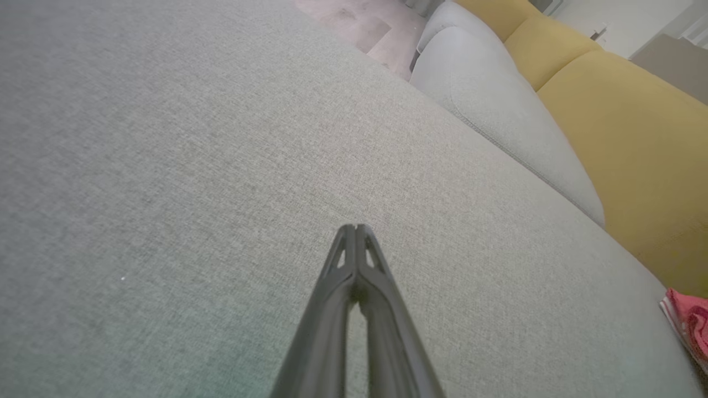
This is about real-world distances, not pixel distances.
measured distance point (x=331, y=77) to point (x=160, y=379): 266 mm
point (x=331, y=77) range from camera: 269 mm
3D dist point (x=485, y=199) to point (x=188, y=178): 254 mm
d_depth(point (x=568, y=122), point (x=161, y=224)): 944 mm
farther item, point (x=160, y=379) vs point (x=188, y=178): Point (x=188, y=178)
